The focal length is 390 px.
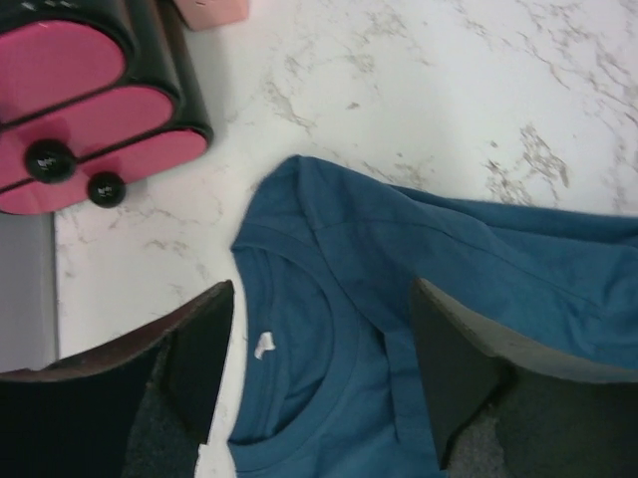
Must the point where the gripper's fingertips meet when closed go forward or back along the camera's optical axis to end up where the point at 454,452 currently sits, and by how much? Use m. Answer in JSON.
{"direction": "back", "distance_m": 0.051}

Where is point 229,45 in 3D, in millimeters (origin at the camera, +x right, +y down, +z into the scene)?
(-91, -188, 372)

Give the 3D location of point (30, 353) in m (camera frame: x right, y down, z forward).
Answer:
(-0.255, 0.097, 0.335)

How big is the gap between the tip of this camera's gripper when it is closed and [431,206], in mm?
180

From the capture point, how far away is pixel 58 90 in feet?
0.729

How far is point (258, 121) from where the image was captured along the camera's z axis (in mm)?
355

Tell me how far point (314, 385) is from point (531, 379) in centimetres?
26.6

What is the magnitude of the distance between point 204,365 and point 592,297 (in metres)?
0.299

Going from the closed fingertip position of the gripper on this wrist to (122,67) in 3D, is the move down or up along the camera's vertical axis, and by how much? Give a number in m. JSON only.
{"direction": "up", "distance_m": 0.118}

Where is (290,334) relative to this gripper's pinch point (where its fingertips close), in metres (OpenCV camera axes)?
(-0.026, 0.057, 0.168)

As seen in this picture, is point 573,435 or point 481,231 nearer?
point 573,435

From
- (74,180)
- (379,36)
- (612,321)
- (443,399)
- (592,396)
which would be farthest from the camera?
(379,36)

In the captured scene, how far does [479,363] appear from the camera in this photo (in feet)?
0.266

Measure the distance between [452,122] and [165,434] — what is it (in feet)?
1.065

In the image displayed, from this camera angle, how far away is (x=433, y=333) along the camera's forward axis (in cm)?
11.6

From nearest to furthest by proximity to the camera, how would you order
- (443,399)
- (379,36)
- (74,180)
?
(443,399)
(74,180)
(379,36)

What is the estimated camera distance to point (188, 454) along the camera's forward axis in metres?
0.099

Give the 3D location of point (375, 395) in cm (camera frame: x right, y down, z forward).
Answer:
(3.9, 12.1, 30.3)

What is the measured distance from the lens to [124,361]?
74 millimetres

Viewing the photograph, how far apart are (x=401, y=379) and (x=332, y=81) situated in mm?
264

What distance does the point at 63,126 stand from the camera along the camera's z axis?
25.3 cm

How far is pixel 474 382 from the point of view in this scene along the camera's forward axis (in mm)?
84

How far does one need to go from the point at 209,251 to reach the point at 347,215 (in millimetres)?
124

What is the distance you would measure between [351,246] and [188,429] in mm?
227

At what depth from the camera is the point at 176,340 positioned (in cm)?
9.1

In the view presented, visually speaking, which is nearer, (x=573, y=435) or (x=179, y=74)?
(x=573, y=435)
